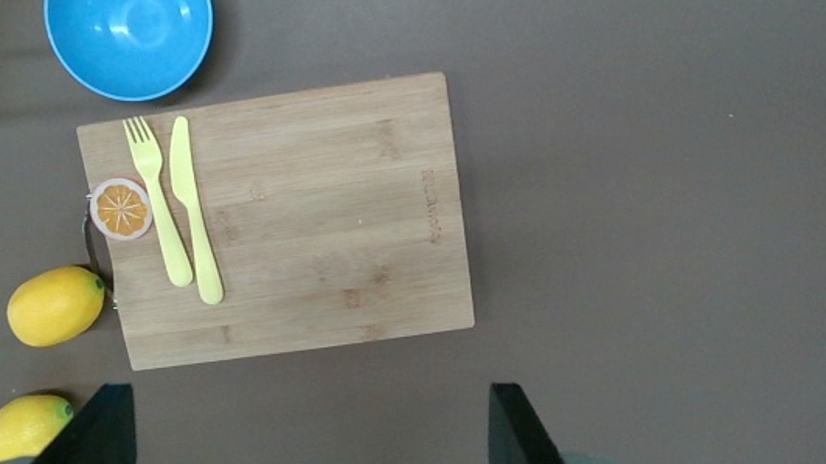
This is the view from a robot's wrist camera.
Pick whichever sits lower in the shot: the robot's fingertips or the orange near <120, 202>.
In the shot, the robot's fingertips appear lower than the orange near <120, 202>.
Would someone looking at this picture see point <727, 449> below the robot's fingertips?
Yes.
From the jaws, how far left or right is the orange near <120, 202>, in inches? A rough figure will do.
For the orange near <120, 202>: 8 in to the left.
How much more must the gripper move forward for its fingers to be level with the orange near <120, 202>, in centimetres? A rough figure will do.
Still 38 cm.
